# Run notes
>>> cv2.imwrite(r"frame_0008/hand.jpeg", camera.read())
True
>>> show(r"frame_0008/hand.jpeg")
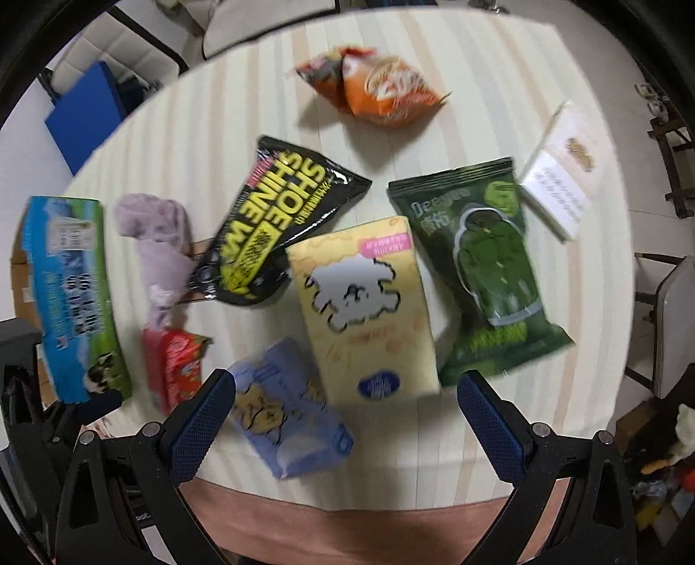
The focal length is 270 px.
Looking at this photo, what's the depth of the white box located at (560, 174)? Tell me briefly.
The white box located at (560, 174) sits about 129 millimetres away.
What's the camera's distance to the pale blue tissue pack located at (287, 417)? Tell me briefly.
Around 174 millimetres.
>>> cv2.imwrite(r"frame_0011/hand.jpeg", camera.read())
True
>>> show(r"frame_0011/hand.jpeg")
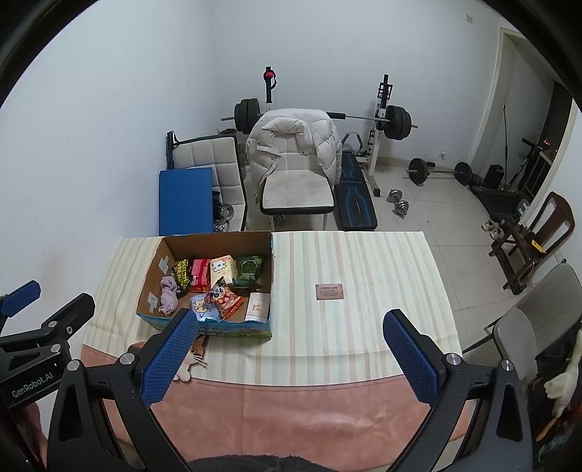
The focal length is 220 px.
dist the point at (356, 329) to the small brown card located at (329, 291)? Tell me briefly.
My estimate is 126 millimetres.
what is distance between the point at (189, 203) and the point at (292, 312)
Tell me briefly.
Around 803 millimetres, point to point.
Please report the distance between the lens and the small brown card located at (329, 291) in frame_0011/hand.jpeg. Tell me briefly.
It's about 585 millimetres away.
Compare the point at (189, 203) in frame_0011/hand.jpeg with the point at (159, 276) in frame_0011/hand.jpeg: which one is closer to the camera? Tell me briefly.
That would be the point at (159, 276) in frame_0011/hand.jpeg.
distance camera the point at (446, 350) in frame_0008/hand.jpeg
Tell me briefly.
169 millimetres from the camera.
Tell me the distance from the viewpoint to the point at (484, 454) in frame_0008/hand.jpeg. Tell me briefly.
Approximately 175 millimetres.
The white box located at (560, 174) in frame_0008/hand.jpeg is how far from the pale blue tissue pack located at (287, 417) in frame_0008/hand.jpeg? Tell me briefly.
I'd say 266 millimetres.
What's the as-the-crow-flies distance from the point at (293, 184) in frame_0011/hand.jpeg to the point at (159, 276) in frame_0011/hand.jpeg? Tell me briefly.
1018 millimetres
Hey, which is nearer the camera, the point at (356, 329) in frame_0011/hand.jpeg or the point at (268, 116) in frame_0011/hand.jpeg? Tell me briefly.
It looks like the point at (356, 329) in frame_0011/hand.jpeg is nearer.
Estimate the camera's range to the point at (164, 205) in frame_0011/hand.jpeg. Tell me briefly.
Somewhere near 1003 millimetres.
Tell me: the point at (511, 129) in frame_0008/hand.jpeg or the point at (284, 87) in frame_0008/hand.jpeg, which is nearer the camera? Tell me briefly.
The nearer one is the point at (511, 129) in frame_0008/hand.jpeg.
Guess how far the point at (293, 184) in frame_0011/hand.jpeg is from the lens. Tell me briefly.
Roughly 1363 millimetres from the viewpoint.
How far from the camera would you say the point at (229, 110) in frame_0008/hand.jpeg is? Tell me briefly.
169 millimetres, roughly.
